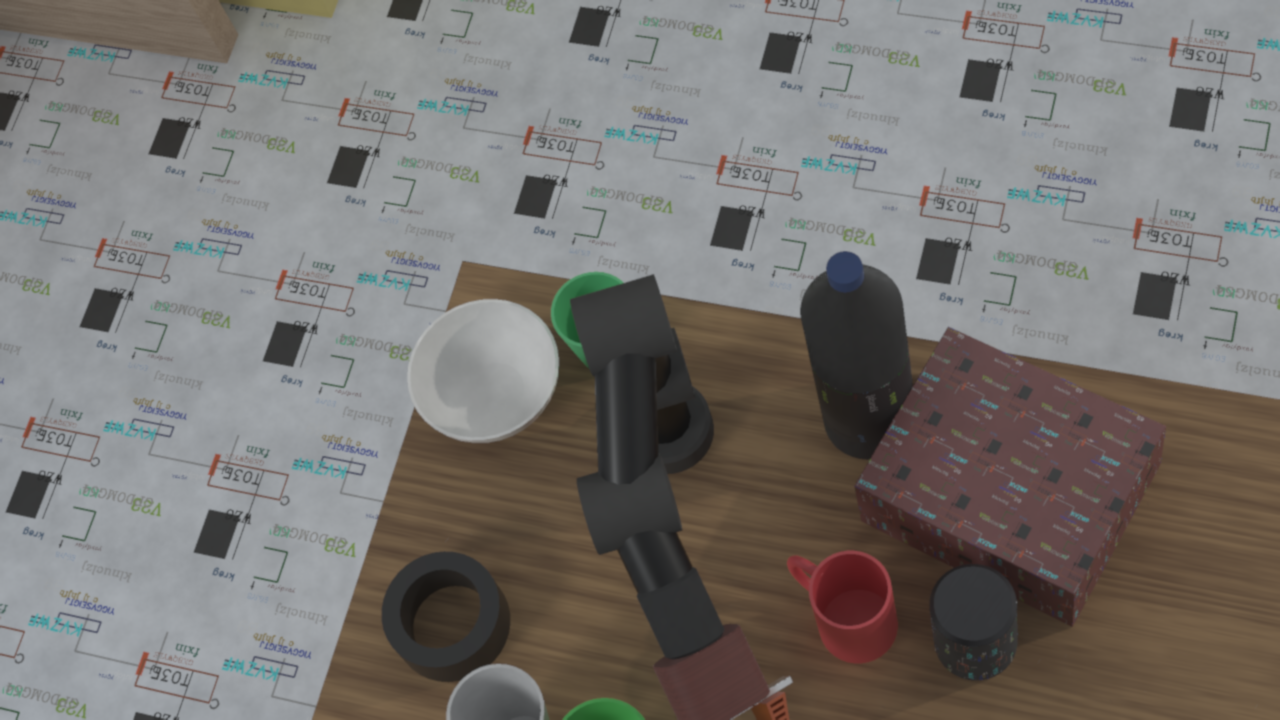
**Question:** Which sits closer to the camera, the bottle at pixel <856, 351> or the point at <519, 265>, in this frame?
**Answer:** the bottle at pixel <856, 351>

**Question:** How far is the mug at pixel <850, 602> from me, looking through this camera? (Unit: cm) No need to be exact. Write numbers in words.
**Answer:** one hundred ninety-six centimetres

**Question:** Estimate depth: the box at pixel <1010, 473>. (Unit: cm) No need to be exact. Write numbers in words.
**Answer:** one hundred eighty-nine centimetres

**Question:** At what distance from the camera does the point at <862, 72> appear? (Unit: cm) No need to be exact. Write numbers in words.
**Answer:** two hundred ninety-eight centimetres

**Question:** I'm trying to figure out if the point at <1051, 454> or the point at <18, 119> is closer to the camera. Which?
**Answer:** the point at <1051, 454>

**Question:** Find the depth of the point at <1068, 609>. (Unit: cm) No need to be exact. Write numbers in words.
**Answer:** one hundred eighty-eight centimetres

